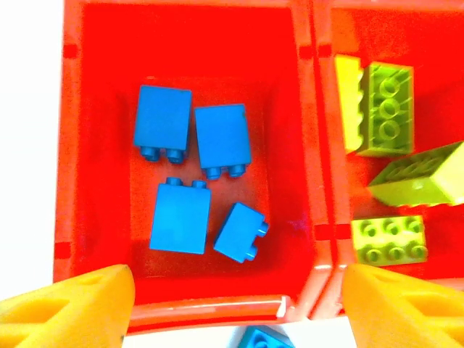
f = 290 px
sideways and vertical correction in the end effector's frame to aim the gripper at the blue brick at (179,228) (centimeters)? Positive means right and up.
(-3.3, -3.0)
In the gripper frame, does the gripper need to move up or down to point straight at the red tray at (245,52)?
up
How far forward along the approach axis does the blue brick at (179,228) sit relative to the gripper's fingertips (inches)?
2.7
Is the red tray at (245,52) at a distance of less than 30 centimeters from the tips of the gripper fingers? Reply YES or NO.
YES
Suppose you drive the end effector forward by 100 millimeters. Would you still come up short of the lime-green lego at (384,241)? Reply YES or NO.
NO
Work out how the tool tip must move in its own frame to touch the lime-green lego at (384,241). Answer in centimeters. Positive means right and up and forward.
(9.9, -5.0, 8.2)
